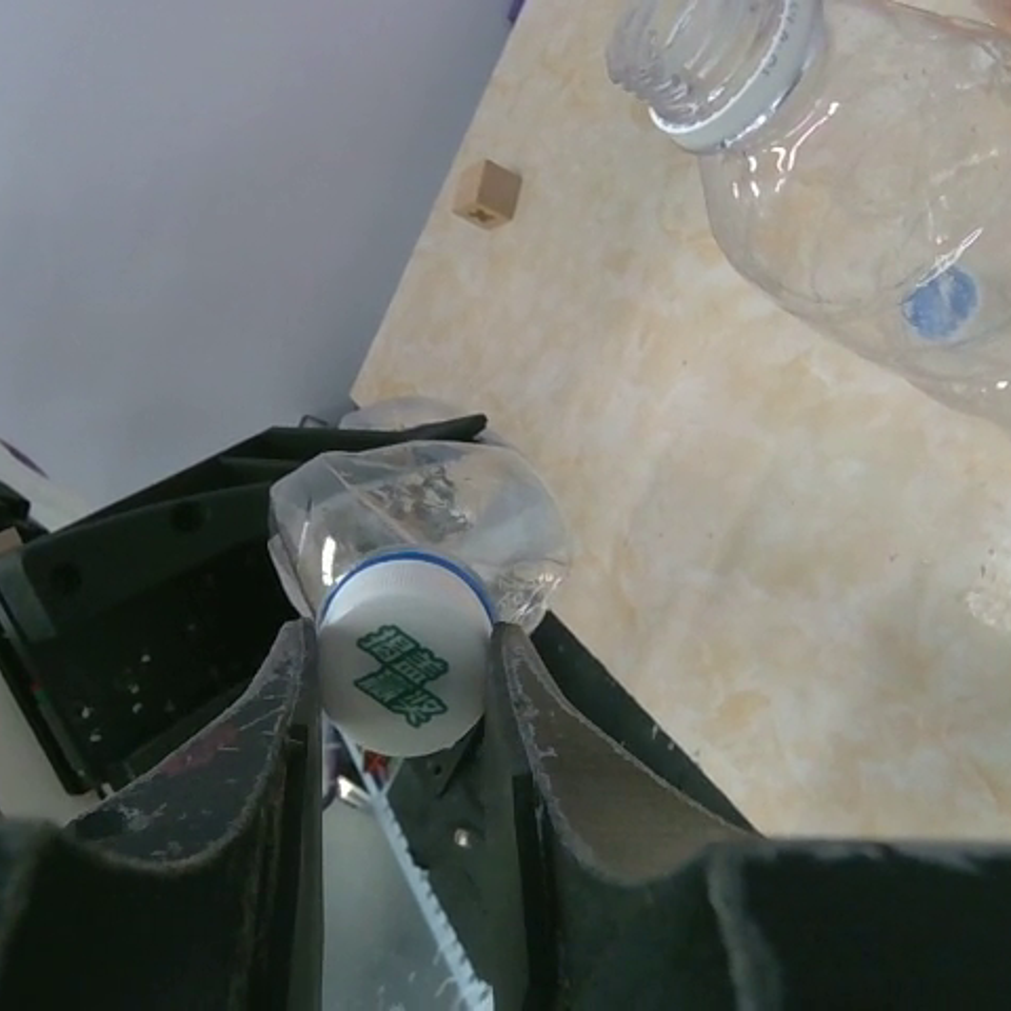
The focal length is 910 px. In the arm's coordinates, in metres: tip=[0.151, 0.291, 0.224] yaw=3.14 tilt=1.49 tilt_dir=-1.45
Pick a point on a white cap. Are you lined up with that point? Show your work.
White cap: pixel (401, 683)
Going straight down, the gripper lands at: (416, 637)
Offset right in the image ≈ -0.001 m
Offset up in the image ≈ -0.008 m
Image right, in the arm's axes = (cos(yaw), sin(yaw)) = (cos(3.14), sin(3.14)) = (-1.000, 0.002)
Image up, in the arm's axes = (-sin(yaw), cos(yaw)) = (-0.002, -1.000)
Move = offset right · image right + offset up · image up = -0.001 · (-1.000, 0.002) + (-0.008) · (-0.002, -1.000) = (0.001, 0.008) m
Goal = tip + move = (0.151, 0.291) + (0.001, 0.008) = (0.152, 0.299) m
Length of the move = √(0.001² + 0.008²) = 0.008 m
Lined up (within 0.02 m)? 0.008 < 0.02, so yes
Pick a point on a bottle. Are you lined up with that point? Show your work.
Bottle: pixel (422, 517)
Going straight down, the gripper lands at: (416, 637)
Offset right in the image ≈ -0.024 m
Offset up in the image ≈ 0.042 m
Image right, in the arm's axes = (cos(yaw), sin(yaw)) = (cos(3.14), sin(3.14)) = (-1.000, 0.002)
Image up, in the arm's axes = (-sin(yaw), cos(yaw)) = (-0.002, -1.000)
Move = offset right · image right + offset up · image up = -0.024 · (-1.000, 0.002) + 0.042 · (-0.002, -1.000) = (0.024, -0.042) m
Goal = tip + move = (0.151, 0.291) + (0.024, -0.042) = (0.175, 0.249) m
Length of the move = √(0.024² + (-0.042)²) = 0.048 m
Lined up (within 0.02 m)? 0.048 ≥ 0.02, so no
